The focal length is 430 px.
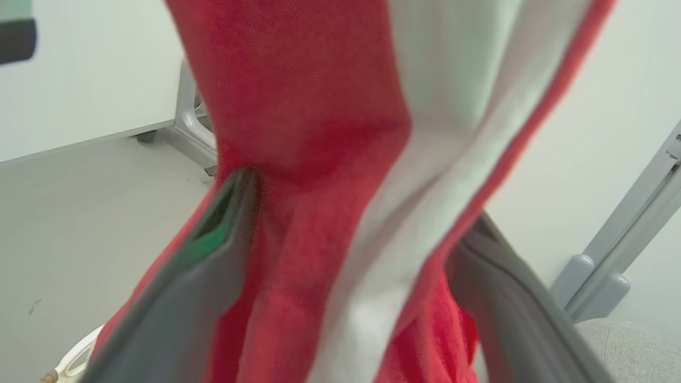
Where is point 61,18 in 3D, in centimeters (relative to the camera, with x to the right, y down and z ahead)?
(-47.8, -29.4, 68.8)

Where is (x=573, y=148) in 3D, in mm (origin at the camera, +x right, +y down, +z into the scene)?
(406, -75, 752)

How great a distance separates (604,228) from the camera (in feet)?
2.536

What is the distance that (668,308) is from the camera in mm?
765

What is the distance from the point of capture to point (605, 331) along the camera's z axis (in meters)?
0.499

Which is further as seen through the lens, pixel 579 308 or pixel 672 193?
pixel 579 308

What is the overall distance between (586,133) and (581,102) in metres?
0.056

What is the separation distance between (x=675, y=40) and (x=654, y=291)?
16.73 inches

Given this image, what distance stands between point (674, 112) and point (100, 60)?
99.9 centimetres

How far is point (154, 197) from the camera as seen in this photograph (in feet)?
3.007

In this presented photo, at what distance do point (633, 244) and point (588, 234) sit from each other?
7.0 centimetres

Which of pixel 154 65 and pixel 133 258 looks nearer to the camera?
pixel 133 258

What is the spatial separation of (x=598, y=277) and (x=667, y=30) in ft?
1.427

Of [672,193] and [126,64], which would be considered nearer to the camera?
[672,193]

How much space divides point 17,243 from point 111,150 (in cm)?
33.4

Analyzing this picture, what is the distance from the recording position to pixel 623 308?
31.39 inches

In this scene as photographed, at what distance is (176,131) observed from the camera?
1.038 meters

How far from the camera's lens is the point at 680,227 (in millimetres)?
713

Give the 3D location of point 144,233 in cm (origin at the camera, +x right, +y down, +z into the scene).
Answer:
(-37.9, 8.2, 82.9)

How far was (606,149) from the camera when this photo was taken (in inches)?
28.63

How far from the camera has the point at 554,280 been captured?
846 mm
